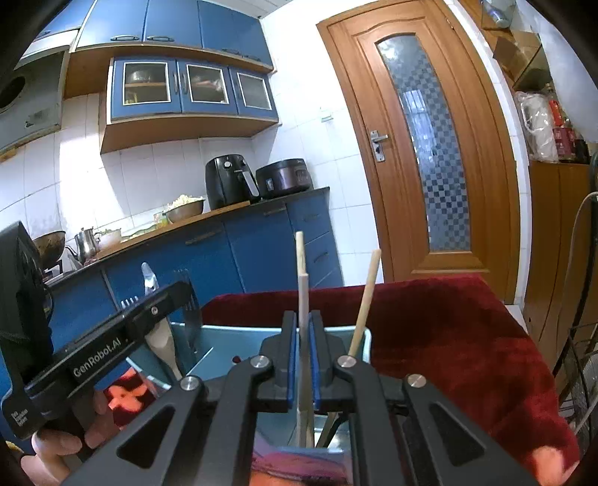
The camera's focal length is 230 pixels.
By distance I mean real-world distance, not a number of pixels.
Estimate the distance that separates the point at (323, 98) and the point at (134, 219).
126.7 centimeters.
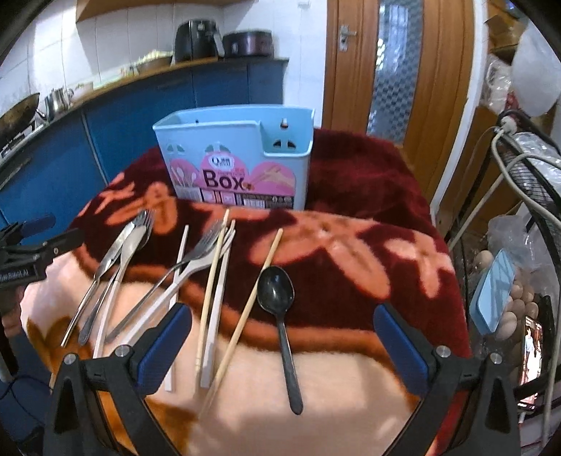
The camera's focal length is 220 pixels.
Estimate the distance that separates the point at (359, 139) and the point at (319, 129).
10.0 centimeters.
